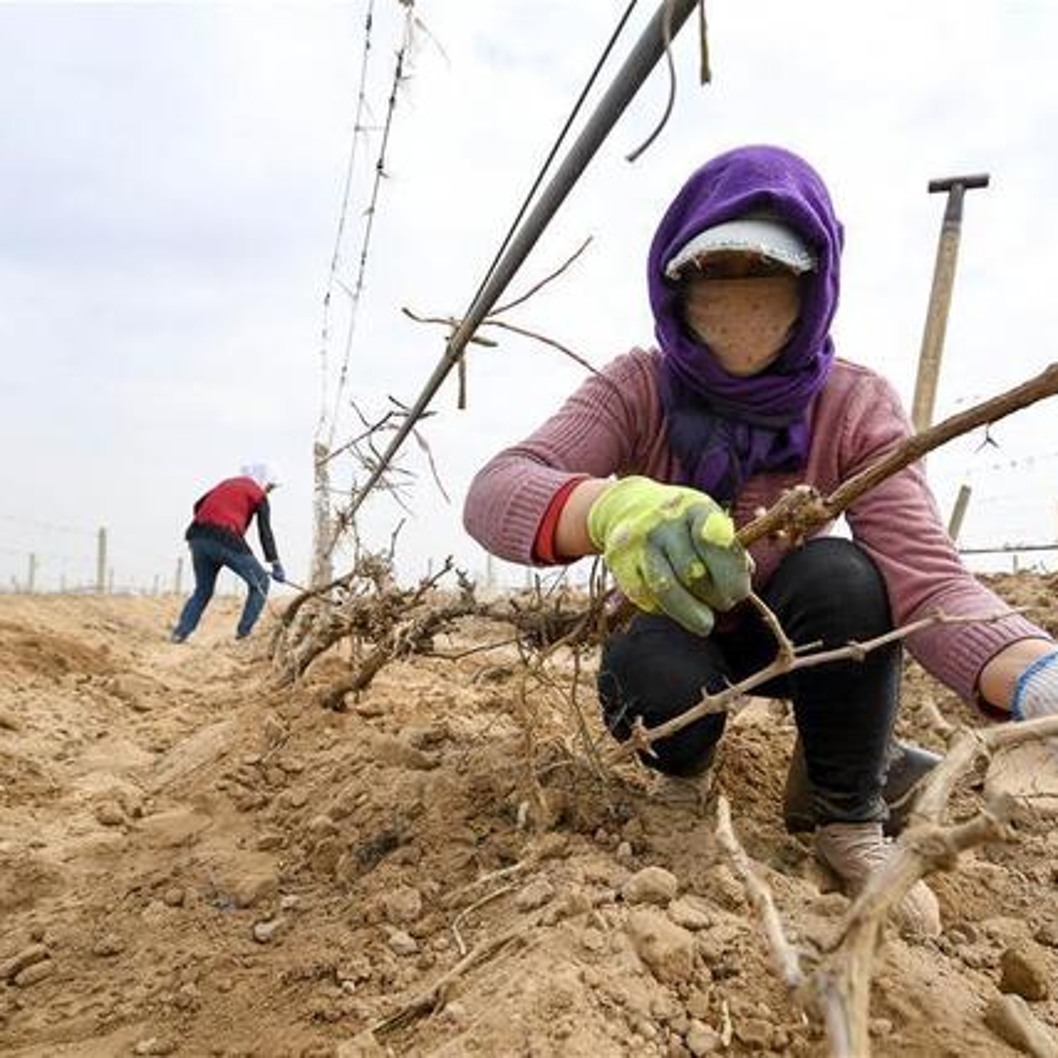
Query: Depth check: is the green work glove at column 670, row 551 in front of the white face mask from the camera's point of view? (Y/N)
Result: Y
Query: Let me know whether the purple headscarf is farther from the camera than 2 m. (Y/N)
Result: N
Query: i need the depth for the pink jacket
Result: It's roughly 1.35 m from the lens.
